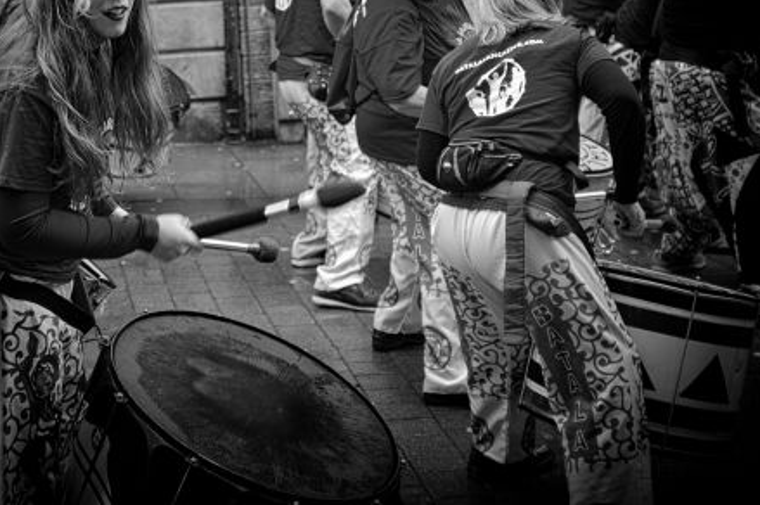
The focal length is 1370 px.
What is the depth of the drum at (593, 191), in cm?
461.7
